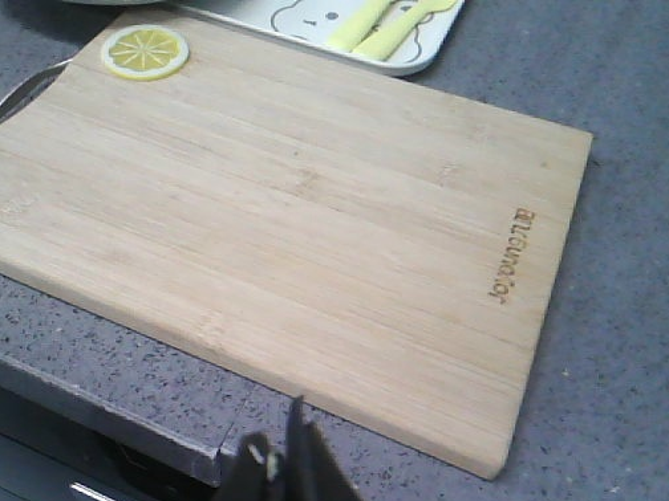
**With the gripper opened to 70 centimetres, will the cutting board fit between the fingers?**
Yes.

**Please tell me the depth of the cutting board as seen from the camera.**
34.8 centimetres.

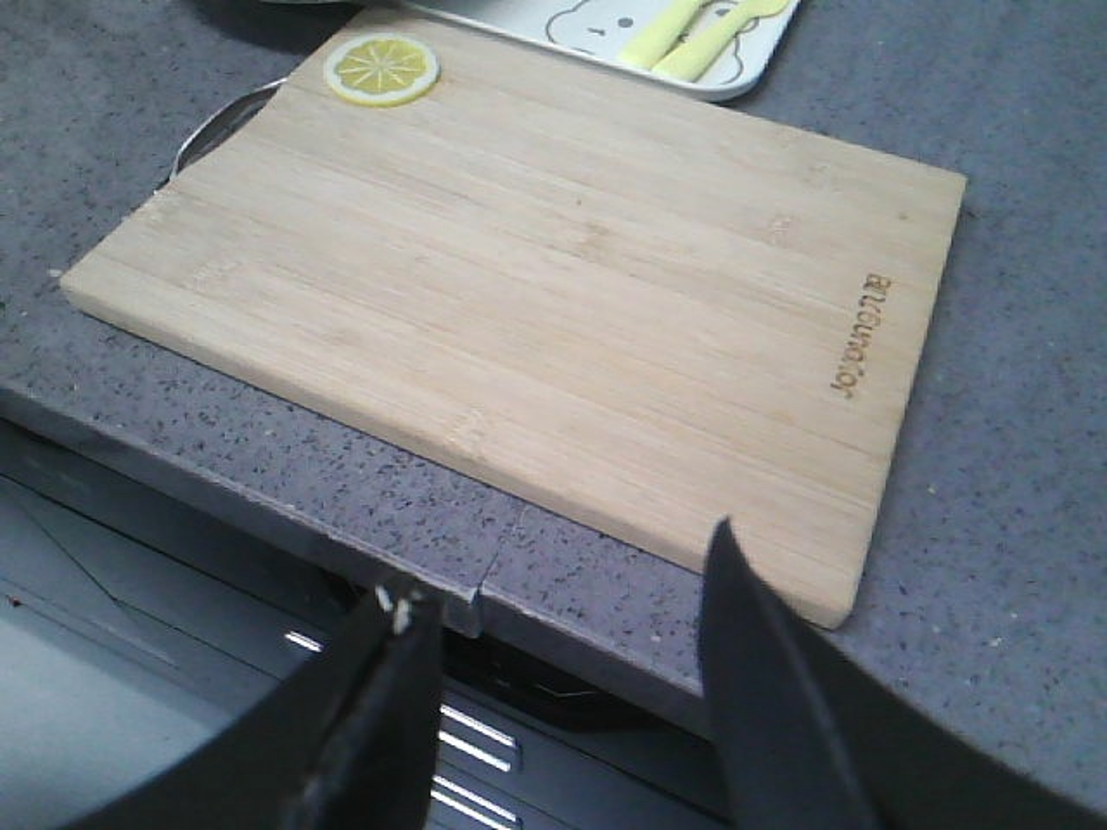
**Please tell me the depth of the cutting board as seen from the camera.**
34.8 centimetres.

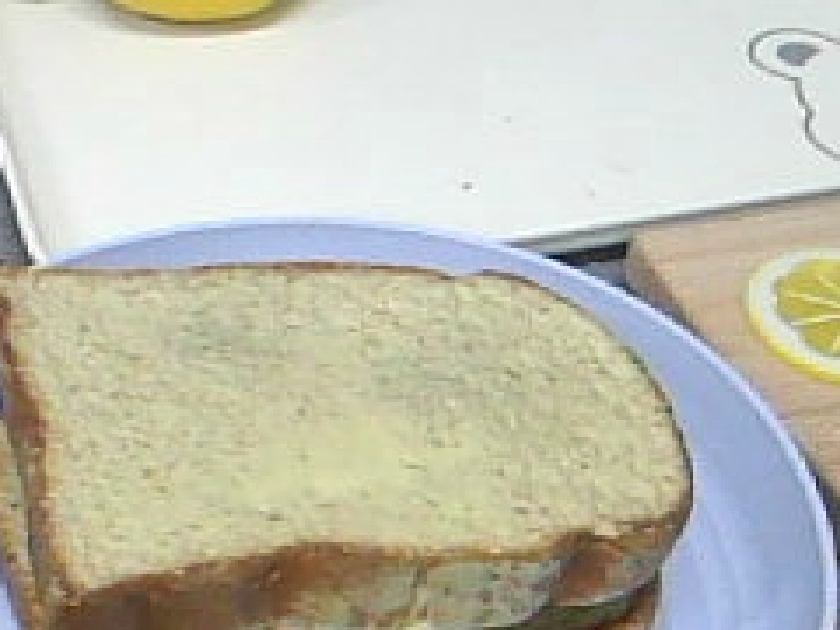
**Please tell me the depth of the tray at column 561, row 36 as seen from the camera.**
59.0 centimetres.

